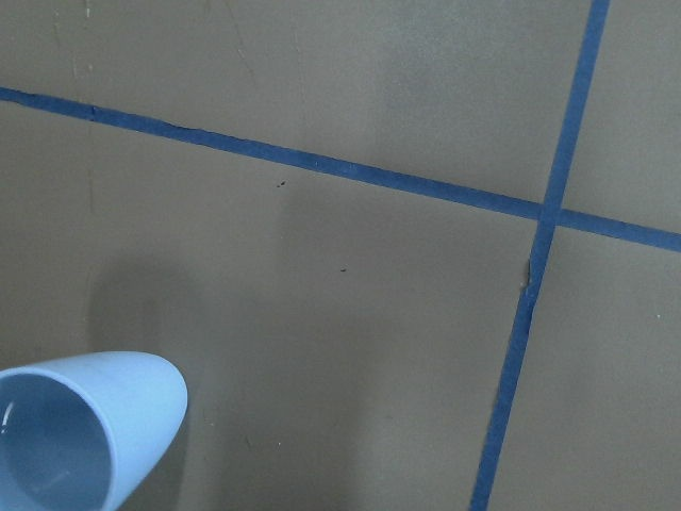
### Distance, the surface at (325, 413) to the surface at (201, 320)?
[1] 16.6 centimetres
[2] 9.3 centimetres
[2] 9.3 centimetres

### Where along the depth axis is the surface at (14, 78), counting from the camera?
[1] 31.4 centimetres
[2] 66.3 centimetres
[1] 31.4 centimetres

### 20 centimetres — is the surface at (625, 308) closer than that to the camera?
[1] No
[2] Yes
[1] No

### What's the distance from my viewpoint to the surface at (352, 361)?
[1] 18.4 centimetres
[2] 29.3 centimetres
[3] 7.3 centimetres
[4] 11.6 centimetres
[2] 29.3 centimetres

